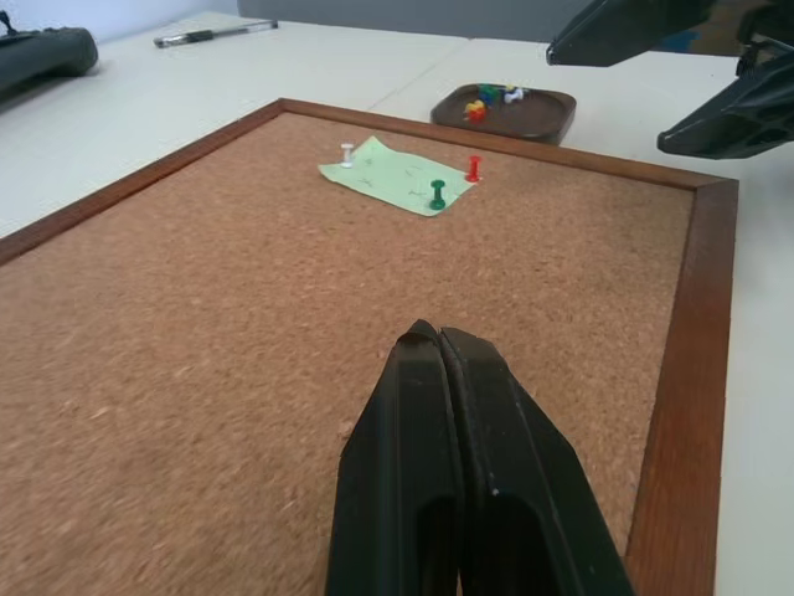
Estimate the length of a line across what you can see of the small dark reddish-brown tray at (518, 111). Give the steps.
Actual size ≈ 9.2 cm
Endpoints: (445, 99), (572, 121)
Size in the image = √((572 − 445)² + (121 − 99)²) = 129 px
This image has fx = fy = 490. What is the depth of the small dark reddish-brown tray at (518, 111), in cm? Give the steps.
Depth = focal length × actual size ÷ size in the image = 490 × 9.2 ÷ 129 = 34.9 cm
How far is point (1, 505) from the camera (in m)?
0.126
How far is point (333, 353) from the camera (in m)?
0.165
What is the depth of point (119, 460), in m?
0.136
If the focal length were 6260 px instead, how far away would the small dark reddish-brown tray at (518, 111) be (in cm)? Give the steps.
Depth = focal length × actual size ÷ size in the image = 6260 × 9.2 ÷ 129 = 446.4 cm
